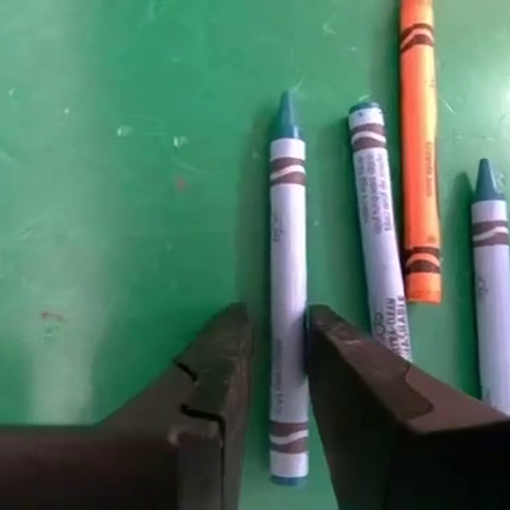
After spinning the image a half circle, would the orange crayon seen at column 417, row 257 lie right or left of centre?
Left.
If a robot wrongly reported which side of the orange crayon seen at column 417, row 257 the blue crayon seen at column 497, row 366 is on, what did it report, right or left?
Left.
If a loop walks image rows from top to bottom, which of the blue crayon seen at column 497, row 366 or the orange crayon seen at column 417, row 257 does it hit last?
The blue crayon.
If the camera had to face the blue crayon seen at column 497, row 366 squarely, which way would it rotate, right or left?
Right.
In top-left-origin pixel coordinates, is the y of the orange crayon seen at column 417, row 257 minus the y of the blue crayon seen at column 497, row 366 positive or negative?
Negative.
